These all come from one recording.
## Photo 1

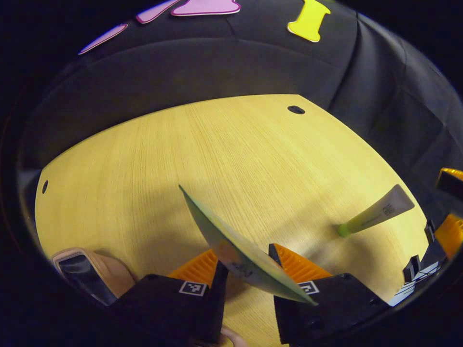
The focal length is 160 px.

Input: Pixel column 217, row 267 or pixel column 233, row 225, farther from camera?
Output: Pixel column 233, row 225.
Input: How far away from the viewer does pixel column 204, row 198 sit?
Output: 21.5 cm.
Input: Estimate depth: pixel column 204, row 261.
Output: 10.5 cm.
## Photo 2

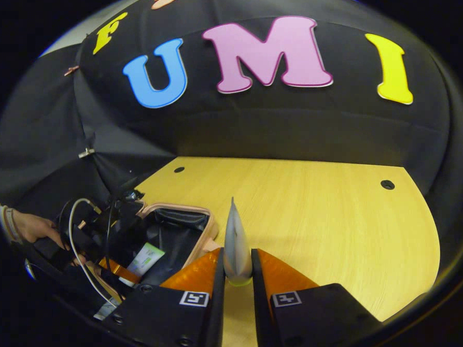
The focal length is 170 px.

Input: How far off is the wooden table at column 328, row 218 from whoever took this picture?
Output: 35.6 cm.
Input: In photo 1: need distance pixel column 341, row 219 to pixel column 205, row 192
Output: 23.1 cm.
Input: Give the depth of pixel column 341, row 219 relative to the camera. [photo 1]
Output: 20.2 cm.
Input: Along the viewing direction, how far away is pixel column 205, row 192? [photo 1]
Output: 22.1 cm.
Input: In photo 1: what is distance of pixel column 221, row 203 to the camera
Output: 21.3 cm.
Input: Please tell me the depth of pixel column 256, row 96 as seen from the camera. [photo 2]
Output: 49.0 cm.
